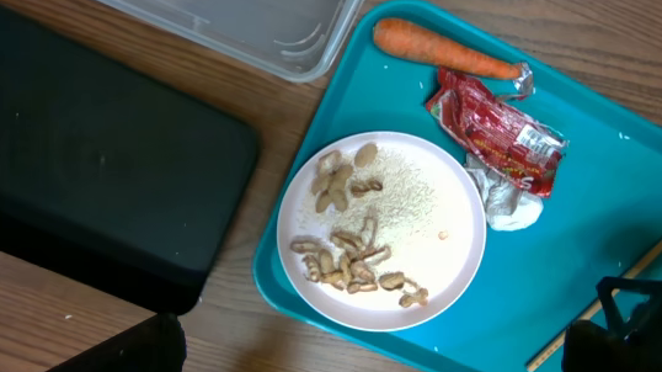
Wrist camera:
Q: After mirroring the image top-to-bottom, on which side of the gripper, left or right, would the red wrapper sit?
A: Right.
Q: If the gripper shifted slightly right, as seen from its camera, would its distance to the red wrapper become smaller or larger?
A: Smaller.
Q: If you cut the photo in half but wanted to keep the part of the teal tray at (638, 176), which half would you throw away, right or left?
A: Left.
